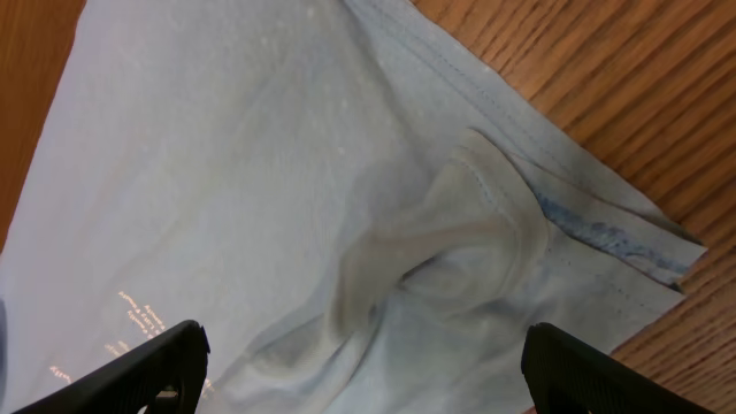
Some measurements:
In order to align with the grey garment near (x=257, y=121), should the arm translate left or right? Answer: left
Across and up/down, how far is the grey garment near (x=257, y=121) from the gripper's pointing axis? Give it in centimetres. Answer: left 5.8, then up 3.0
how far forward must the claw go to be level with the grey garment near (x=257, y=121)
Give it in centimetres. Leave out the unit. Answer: 12.6
